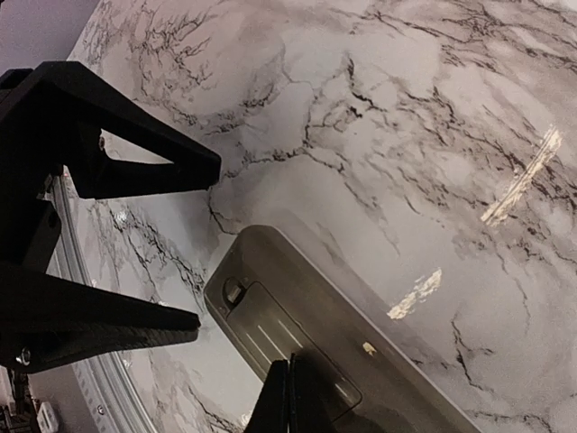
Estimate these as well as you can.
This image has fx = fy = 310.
Tell me the distance between the camera and the cover panel located at (270, 339). A rough figure will do.
=> 10 cm.
what depth is point (507, 70) at
A rough figure will do.
=> 9 cm.
Which one is closer up, point (132, 288) or point (284, 290)?
=> Point (284, 290).
